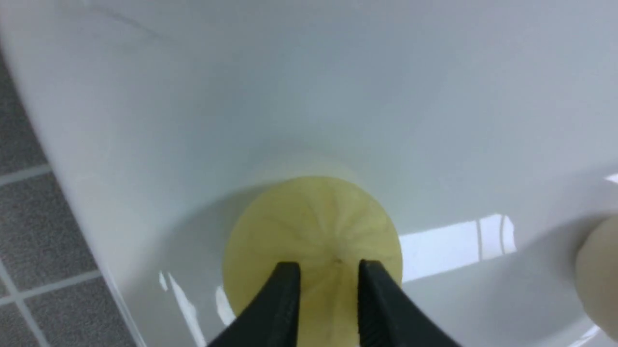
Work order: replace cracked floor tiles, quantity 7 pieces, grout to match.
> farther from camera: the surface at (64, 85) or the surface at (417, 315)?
surface at (64, 85)
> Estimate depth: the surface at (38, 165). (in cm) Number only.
14.0
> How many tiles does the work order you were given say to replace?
The work order says to replace 7 tiles.
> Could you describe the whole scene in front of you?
A rounded, pale yellow object rests on a smooth, glossy white surface, with two dark gripper tips in front of it. Another pale, rounded object is partly in view at the right edge. Grey tiles with lighter grout lines show along the left side.
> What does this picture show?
It shows dark gripper tips close to a rounded yellowish object on a shiny white surface, beside some tiling.
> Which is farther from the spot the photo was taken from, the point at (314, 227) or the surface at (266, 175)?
surface at (266, 175)
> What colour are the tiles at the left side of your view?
The tiles are grey.
